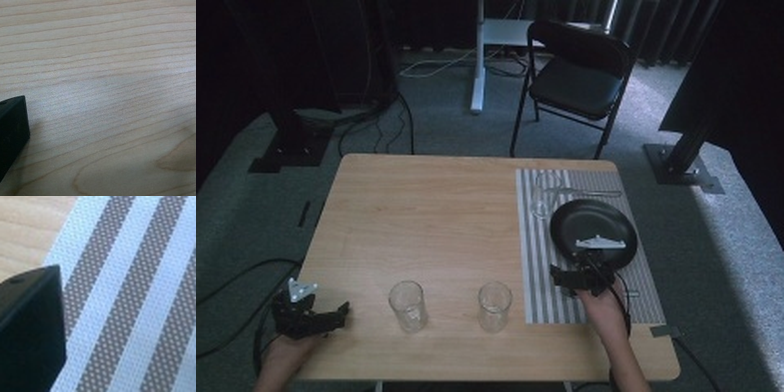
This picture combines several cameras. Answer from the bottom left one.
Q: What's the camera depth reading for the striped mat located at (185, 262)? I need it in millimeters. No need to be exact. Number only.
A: 172
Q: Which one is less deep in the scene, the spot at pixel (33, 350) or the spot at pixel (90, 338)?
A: spot at pixel (33, 350)
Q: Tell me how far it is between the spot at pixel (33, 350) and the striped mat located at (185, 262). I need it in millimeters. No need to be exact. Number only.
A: 101
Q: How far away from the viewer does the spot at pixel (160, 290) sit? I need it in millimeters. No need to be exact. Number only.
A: 170
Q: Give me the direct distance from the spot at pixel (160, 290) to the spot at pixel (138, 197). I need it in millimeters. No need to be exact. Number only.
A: 47
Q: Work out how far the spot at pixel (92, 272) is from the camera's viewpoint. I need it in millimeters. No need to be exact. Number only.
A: 182
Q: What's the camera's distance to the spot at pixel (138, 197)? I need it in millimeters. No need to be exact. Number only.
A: 190
